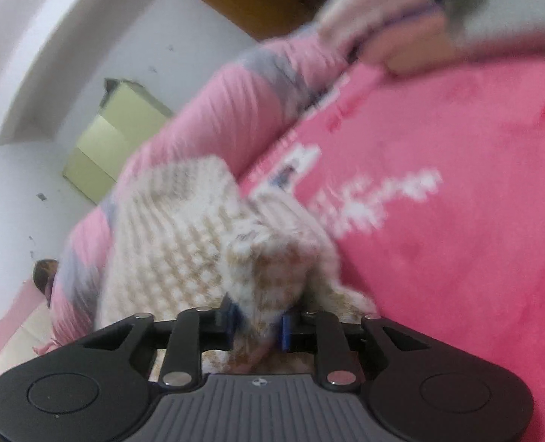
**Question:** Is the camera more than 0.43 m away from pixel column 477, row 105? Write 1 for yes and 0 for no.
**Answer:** 0

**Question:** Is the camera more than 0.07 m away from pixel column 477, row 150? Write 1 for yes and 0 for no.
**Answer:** 1

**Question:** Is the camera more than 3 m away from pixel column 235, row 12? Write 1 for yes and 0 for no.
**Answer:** 0

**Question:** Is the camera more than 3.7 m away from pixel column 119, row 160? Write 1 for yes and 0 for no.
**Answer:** 0

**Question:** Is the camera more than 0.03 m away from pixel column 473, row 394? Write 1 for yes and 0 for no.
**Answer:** 1

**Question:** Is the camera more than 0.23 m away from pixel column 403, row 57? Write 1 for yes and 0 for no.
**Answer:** 1

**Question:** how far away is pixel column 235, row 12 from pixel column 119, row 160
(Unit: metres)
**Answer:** About 1.656 m

